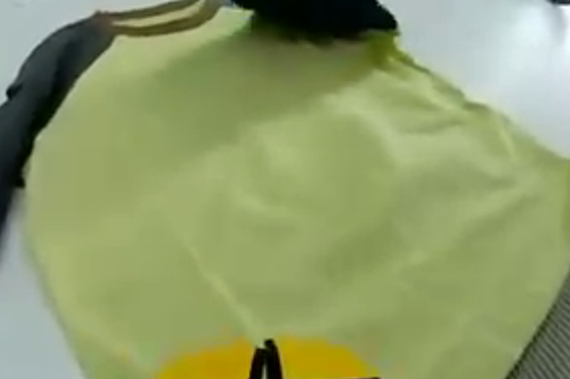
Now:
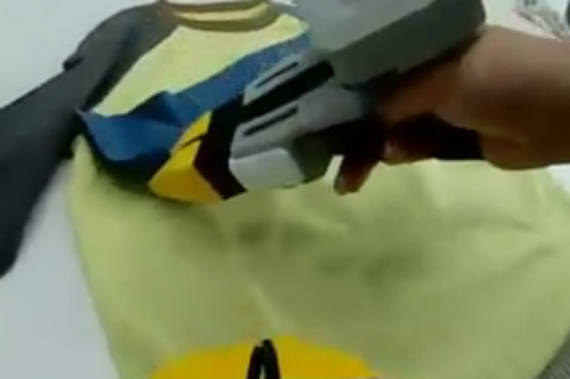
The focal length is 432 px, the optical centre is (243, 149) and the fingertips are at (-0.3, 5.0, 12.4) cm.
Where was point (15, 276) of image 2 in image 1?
out of view
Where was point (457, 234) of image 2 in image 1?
[426, 197]
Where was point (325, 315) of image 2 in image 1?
[298, 303]
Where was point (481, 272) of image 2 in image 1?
[457, 233]
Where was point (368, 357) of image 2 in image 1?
[349, 339]
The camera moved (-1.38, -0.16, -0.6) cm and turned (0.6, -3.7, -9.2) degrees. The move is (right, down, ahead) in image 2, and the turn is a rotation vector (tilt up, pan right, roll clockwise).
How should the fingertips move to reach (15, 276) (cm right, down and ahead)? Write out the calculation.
Match in image 1: out of view, so can't triangulate
Depth ~ 19.1 cm
Right of the camera ~ -11.6 cm
Down from the camera ~ 6.5 cm
Offset = (right, down, depth) - fingertips = (-11.6, 6.5, 19.1) - (-0.3, 5.0, 12.4) = (-11.3, 1.5, 6.7) cm
Between the fingers? no
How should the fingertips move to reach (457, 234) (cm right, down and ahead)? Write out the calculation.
Match in image 1: (426, 197)
Lens distortion: too large to triangulate
Depth ~ 24.9 cm
Right of the camera ~ 13.7 cm
Down from the camera ~ 5.4 cm
Offset = (right, down, depth) - fingertips = (13.7, 5.4, 24.9) - (-0.3, 5.0, 12.4) = (14.0, 0.4, 12.5) cm
Between the fingers? no
